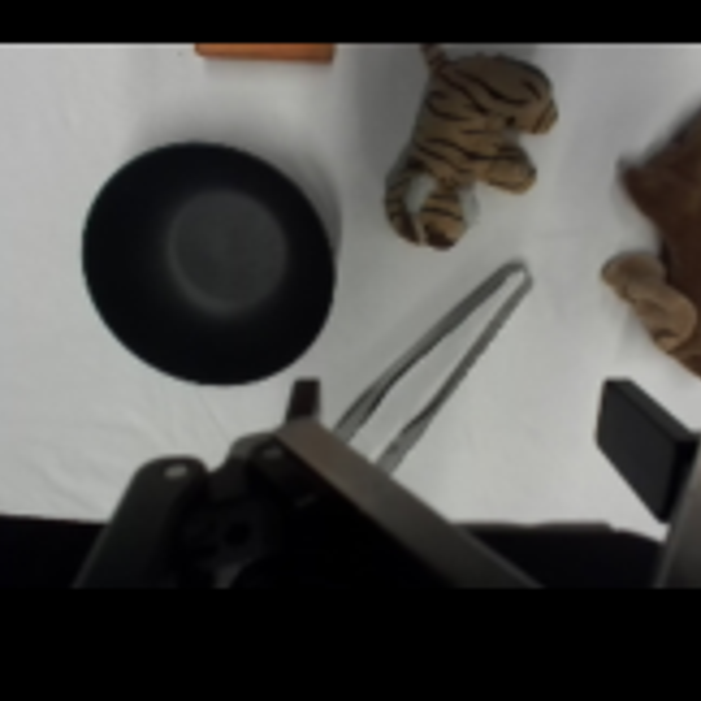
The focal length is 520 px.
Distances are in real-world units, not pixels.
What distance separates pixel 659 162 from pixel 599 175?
4.1 cm

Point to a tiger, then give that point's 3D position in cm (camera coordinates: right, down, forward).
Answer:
(465, 136), at (7.6, -14.2, 33.8)

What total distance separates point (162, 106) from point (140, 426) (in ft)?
0.944

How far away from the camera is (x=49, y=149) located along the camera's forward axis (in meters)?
0.395

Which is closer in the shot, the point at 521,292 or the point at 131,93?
the point at 131,93

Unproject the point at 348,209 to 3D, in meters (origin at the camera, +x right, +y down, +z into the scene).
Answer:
(-0.002, -0.112, 0.411)

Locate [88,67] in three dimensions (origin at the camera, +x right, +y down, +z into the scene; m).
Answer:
(-0.189, -0.205, 0.370)

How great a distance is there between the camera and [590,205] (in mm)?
407

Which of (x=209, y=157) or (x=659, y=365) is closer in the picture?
(x=209, y=157)

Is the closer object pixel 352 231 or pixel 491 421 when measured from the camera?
pixel 352 231

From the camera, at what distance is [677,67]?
36.4 cm

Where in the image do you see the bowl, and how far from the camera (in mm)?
[209,261], 430 mm

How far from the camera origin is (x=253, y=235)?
0.420 meters

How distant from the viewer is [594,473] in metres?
0.519

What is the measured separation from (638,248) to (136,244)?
1.321 feet

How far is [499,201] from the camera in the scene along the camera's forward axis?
407 mm

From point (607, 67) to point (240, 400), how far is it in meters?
0.401

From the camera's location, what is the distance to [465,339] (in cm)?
45.7

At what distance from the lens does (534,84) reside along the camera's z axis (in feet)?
0.995
